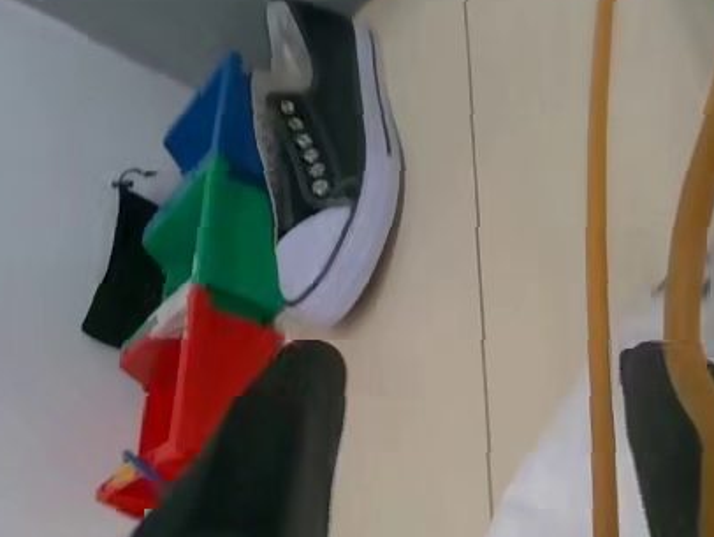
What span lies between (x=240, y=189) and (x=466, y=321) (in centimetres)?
25.3

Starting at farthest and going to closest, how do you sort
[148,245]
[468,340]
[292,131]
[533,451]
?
1. [148,245]
2. [292,131]
3. [468,340]
4. [533,451]

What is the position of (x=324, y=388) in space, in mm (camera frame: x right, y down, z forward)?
(-4, 16, 92)

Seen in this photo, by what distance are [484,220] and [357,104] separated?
0.501 feet

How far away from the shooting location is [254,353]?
1.586 feet

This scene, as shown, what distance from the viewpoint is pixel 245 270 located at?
50.6 centimetres

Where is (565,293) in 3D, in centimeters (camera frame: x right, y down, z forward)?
(9.0, 1.1, 29.3)

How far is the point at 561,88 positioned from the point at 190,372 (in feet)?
0.91

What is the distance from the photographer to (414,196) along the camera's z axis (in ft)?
1.38

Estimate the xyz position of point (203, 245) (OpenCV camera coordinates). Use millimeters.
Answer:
(-105, -15, 491)

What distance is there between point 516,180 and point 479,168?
3.4 centimetres

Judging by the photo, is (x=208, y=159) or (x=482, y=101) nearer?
(x=482, y=101)

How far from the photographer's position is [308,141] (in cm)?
46.6

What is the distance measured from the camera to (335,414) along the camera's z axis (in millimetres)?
94

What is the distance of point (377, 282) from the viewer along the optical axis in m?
0.42

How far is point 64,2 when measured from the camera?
0.71 m

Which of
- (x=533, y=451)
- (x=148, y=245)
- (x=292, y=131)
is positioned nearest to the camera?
(x=533, y=451)

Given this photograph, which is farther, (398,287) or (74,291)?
(74,291)

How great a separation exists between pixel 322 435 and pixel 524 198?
0.27 metres

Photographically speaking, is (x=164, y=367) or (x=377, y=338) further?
(x=164, y=367)

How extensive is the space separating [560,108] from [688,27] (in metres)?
0.07

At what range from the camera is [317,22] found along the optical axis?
527mm

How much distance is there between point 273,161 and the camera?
45.9 cm
